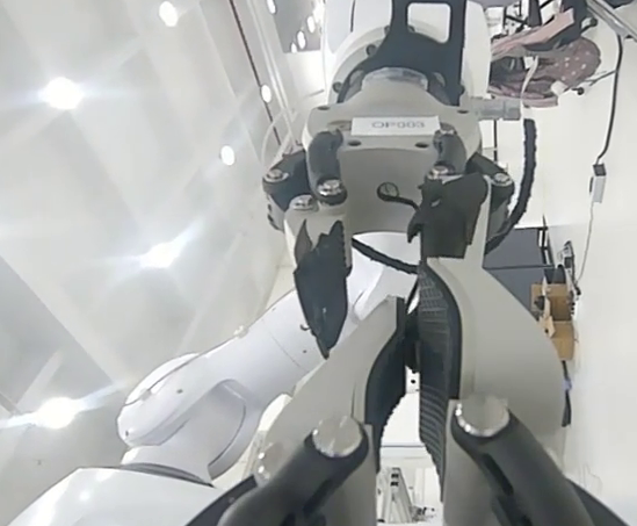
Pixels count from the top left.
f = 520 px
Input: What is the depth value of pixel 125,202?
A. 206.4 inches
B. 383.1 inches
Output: A
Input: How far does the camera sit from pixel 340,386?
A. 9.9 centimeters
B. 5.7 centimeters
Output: A
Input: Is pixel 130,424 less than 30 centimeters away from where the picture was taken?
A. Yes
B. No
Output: B
